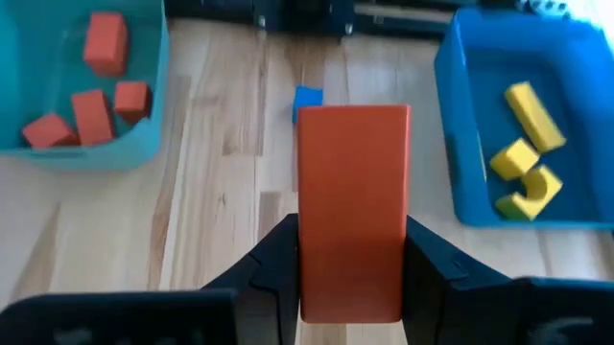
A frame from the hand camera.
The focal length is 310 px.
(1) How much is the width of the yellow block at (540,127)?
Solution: 1.3 inches
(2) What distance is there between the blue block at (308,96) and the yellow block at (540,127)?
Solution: 11.3 inches
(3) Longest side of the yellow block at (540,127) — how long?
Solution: 3.6 inches
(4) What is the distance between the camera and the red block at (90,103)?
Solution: 12.4 inches
